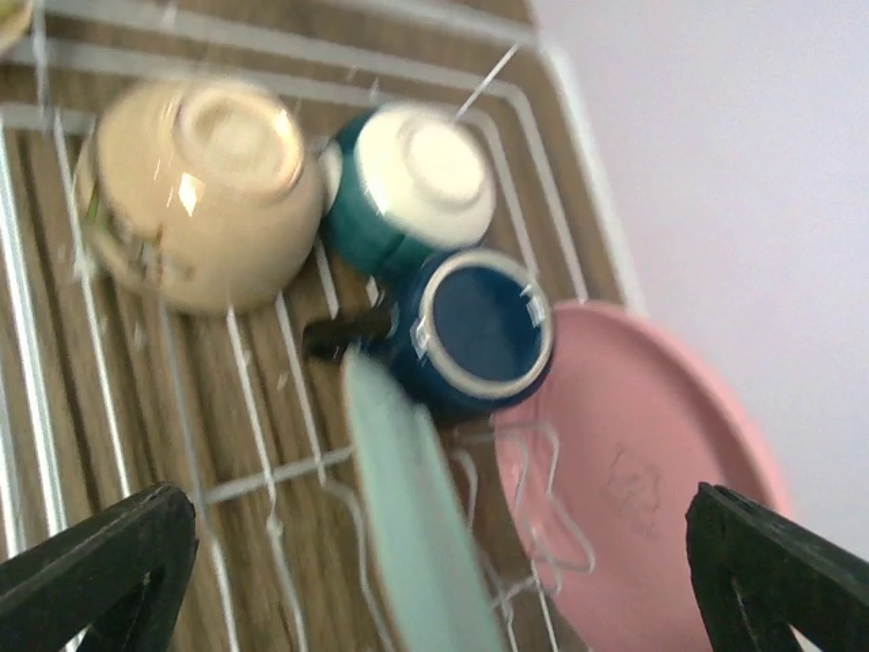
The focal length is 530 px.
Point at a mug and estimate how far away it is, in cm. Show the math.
Location: (463, 336)
Opposite edges: (404, 286), (475, 416)
Apparent size = √((475 − 404)² + (416 − 286)²) = 148 px
Actual size ≈ 6.8 cm
Depth = focal length × actual size / apparent size = 530 × 6.8 / 148 = 24.4 cm
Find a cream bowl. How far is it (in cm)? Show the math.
Location: (200, 186)
Opposite edges: (76, 195), (323, 195)
Apparent size = 323 − 76 = 247 px
Actual size ≈ 11.0 cm
Depth = focal length × actual size / apparent size = 530 × 11.0 / 247 = 23.6 cm
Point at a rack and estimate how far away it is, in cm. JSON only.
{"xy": [86, 345], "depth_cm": 24.6}
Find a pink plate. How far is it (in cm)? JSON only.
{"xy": [646, 424], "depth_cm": 26.3}
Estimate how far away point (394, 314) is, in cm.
24.8
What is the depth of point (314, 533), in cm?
28.5
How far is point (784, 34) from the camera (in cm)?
38.9
